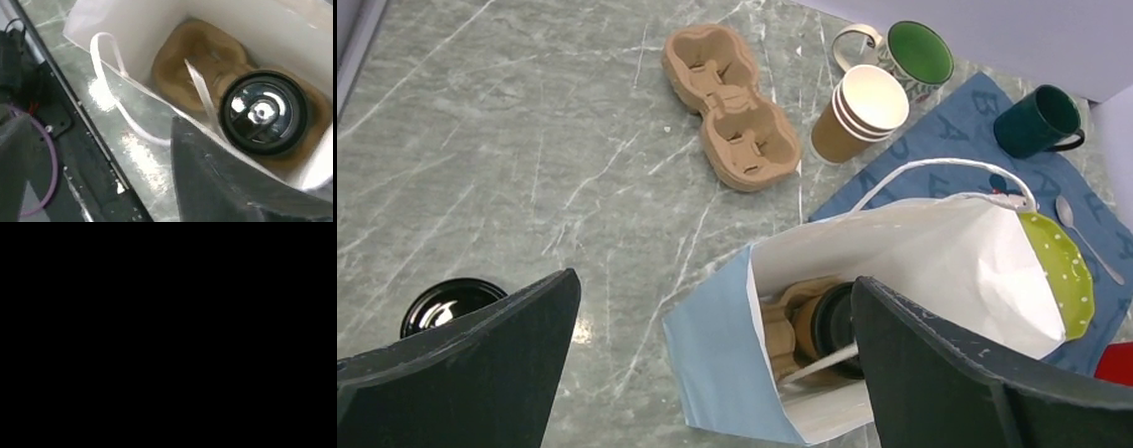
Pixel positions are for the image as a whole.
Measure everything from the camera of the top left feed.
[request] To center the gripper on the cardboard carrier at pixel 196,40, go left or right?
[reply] Going by the photo, right.
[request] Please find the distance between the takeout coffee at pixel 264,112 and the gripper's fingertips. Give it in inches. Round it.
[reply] roughly 11 in
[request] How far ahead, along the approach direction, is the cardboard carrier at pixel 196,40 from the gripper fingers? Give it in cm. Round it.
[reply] Close to 29 cm.
